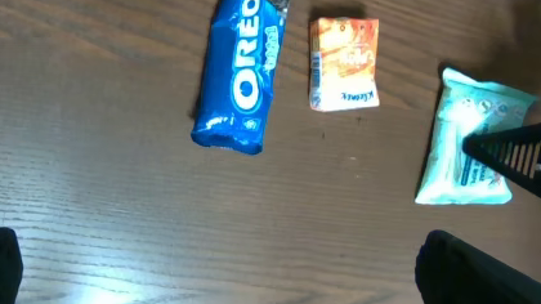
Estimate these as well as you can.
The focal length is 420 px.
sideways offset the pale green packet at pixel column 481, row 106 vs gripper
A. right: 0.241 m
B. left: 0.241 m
A
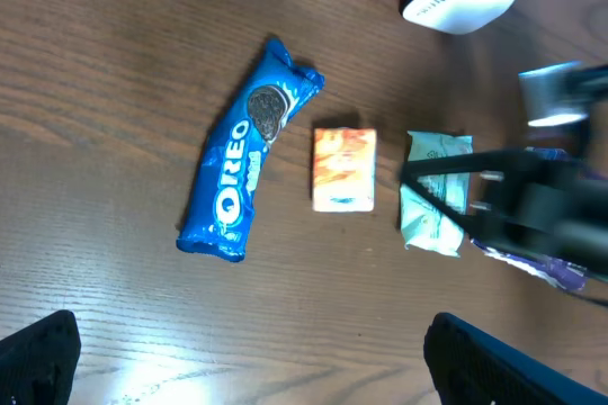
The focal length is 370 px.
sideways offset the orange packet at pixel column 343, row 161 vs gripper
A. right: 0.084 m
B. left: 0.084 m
A
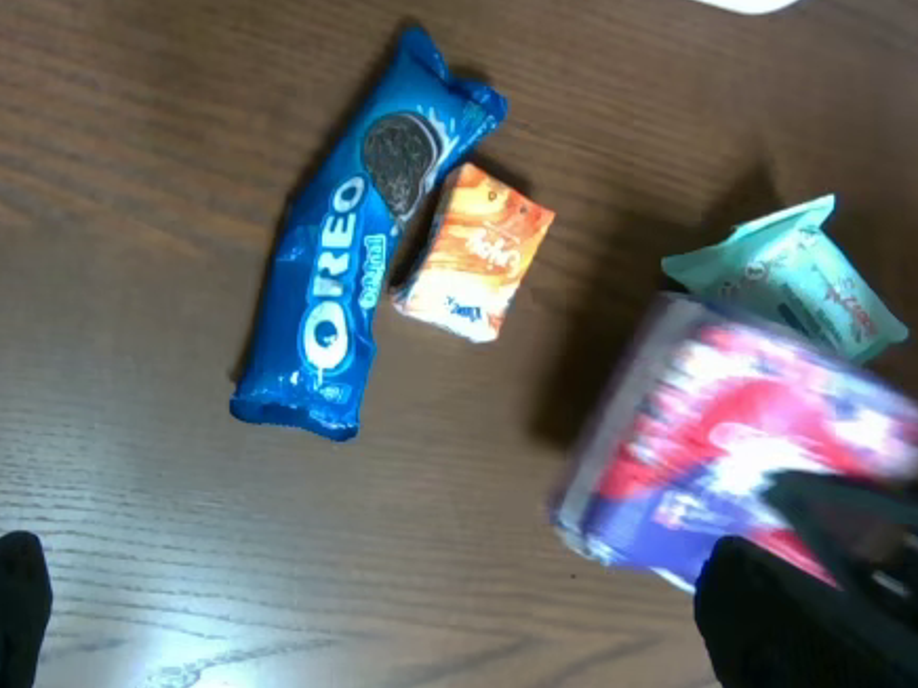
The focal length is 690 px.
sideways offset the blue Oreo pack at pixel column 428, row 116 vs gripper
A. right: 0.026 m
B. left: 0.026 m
A
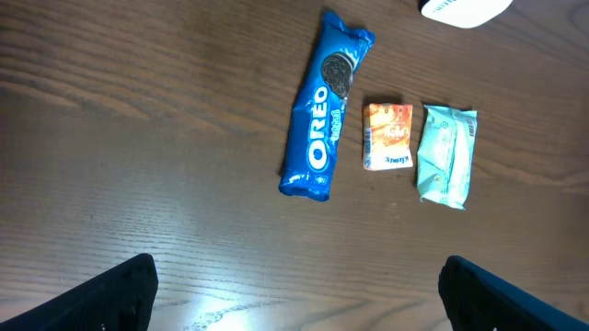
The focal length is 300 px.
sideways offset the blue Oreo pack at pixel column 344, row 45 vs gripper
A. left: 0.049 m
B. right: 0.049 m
B
